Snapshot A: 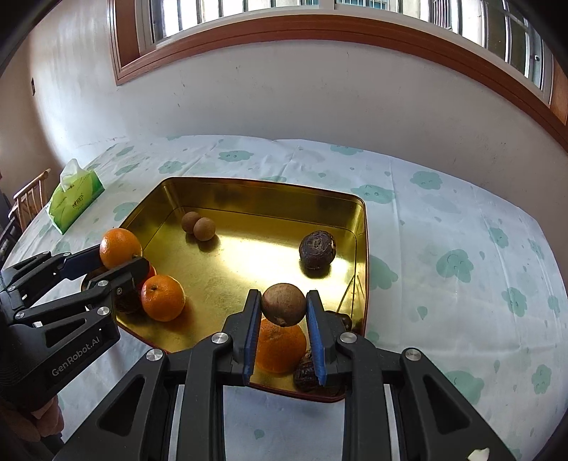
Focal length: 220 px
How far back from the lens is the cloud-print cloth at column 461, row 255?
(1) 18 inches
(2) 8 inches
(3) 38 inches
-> (2) 8 inches
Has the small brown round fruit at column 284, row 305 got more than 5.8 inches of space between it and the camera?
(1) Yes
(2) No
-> (2) No
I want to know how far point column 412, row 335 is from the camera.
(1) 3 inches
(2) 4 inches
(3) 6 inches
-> (3) 6 inches
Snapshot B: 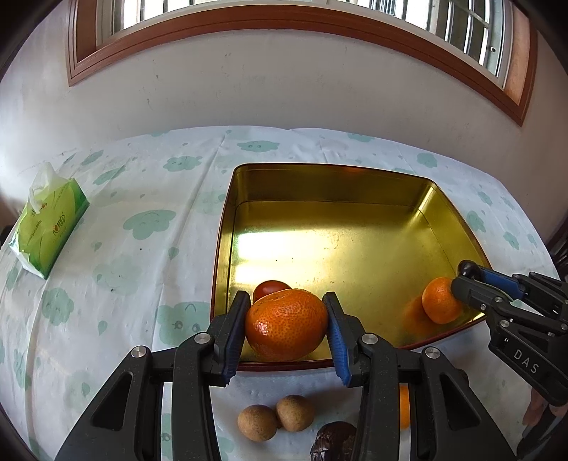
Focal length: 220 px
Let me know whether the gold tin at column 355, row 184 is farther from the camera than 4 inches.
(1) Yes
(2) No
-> (1) Yes
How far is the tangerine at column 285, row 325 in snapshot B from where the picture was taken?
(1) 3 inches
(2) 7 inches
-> (1) 3 inches
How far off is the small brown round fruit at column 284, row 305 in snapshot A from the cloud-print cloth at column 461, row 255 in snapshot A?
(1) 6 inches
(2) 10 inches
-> (2) 10 inches
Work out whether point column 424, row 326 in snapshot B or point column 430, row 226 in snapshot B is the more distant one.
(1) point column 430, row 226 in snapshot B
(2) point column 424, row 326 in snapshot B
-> (1) point column 430, row 226 in snapshot B
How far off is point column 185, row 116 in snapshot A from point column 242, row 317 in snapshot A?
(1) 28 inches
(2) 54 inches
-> (1) 28 inches
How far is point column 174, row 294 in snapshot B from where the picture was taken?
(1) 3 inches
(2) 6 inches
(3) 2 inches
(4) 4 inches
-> (2) 6 inches
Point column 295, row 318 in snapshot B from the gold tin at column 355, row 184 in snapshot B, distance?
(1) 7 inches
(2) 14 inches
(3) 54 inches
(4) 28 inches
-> (1) 7 inches
